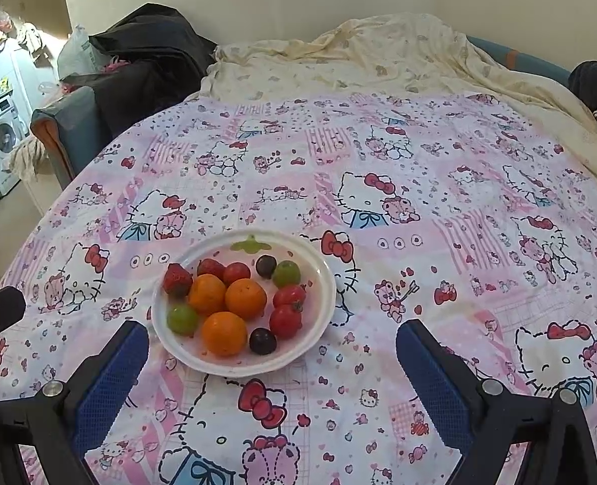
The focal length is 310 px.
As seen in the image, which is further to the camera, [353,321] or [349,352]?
[353,321]

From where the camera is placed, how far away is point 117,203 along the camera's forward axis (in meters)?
0.436

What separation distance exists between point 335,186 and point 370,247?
0.146 m

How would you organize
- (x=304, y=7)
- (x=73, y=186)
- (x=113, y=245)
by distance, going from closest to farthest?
(x=113, y=245)
(x=73, y=186)
(x=304, y=7)

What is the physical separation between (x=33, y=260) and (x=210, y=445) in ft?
1.272

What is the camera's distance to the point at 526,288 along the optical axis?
285 millimetres

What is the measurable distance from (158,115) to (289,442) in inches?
27.59

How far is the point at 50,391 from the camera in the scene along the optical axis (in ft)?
0.187

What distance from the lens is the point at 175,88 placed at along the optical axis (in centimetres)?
102.5

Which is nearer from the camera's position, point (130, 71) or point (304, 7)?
point (130, 71)

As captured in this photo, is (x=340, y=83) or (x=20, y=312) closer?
(x=20, y=312)

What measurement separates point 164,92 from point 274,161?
2.471ft

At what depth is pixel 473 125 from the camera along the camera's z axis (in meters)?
0.629

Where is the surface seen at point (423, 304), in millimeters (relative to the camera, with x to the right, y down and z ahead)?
(135, 67, 311)

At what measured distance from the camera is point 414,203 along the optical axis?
42.0 cm

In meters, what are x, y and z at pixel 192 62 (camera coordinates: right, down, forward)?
(-0.412, -0.721, 1.035)

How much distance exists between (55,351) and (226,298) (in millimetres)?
211

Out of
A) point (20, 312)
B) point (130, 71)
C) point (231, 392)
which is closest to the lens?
point (20, 312)

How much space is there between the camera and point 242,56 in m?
1.281

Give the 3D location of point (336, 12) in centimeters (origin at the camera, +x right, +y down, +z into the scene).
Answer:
(22.0, -115.6, 124.8)

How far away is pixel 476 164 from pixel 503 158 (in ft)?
0.317

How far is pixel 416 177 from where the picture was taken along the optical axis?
472mm

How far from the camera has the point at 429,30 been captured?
3.641 ft
